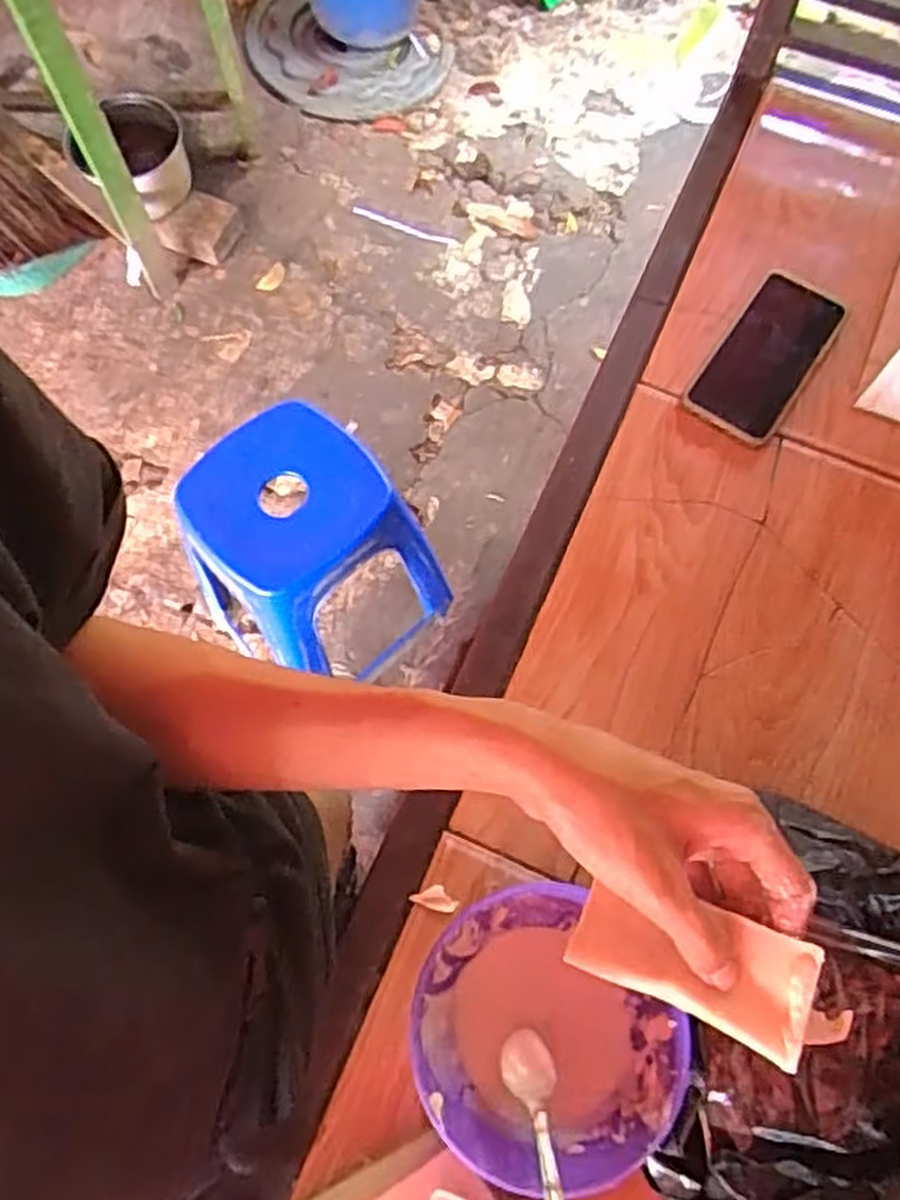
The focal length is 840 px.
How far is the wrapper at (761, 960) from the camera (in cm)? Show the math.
Edge pixels: (584, 902), (847, 1032)
Real size parallel to the image plane ≈ 13.1 cm
Size in the image = sqrt((847 - 584)^2 + (1032 - 902)^2) = 293 px
Distance from the camera = focal length * real size / size in the image = 840 * 13.1 / 293 = 37.6 cm
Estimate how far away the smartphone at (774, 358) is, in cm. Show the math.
Edge pixels: (809, 287), (721, 425)
Real size parallel to the image plane ≈ 14.0 cm
Size in the image = sqrt((809 - 721)^2 + (425 - 287)^2) = 164 px
Distance from the camera = focal length * real size / size in the image = 840 * 14.0 / 164 = 71.7 cm
